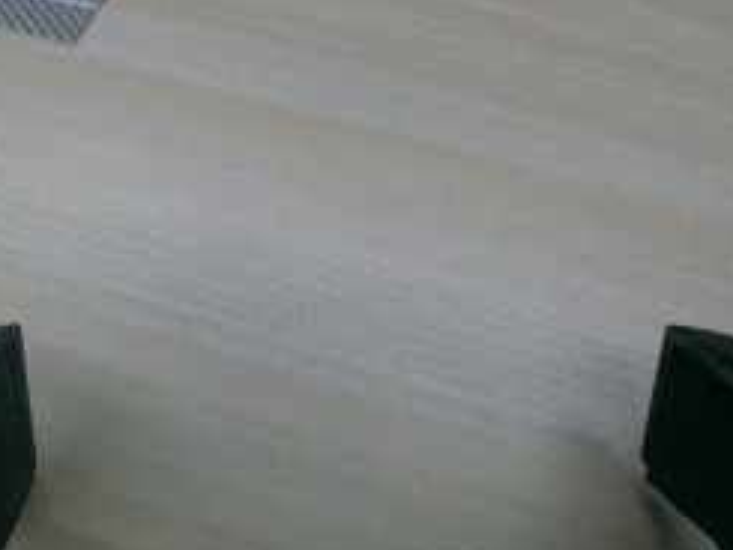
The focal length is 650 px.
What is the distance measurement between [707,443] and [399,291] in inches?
2.01

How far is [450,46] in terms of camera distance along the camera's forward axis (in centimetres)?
14.5

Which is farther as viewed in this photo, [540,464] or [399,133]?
[399,133]

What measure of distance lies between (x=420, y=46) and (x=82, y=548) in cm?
11.7

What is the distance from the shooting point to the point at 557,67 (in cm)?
14.6

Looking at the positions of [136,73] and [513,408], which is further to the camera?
[136,73]

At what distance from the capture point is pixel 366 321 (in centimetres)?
11.1

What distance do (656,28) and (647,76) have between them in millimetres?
16

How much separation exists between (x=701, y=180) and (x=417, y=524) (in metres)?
0.09

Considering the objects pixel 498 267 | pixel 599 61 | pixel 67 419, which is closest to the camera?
pixel 67 419

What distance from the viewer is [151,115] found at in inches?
5.00

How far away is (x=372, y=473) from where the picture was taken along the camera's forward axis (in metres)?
0.10

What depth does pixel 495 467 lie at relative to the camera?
0.330 feet

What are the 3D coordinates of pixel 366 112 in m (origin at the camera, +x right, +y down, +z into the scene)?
(0.000, -0.033, 0.134)

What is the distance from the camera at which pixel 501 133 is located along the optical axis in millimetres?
135

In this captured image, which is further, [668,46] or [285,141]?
[668,46]

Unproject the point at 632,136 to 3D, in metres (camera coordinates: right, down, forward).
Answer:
(0.052, -0.027, 0.138)

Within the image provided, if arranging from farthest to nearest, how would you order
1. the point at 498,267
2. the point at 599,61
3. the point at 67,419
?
the point at 599,61
the point at 498,267
the point at 67,419

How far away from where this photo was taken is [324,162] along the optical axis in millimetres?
126

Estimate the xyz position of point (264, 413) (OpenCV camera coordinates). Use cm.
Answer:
(-1.6, 2.2, 10.1)

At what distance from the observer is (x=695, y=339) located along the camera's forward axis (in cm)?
8.3

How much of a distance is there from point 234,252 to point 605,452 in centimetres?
6.8

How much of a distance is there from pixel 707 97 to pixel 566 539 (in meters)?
0.10
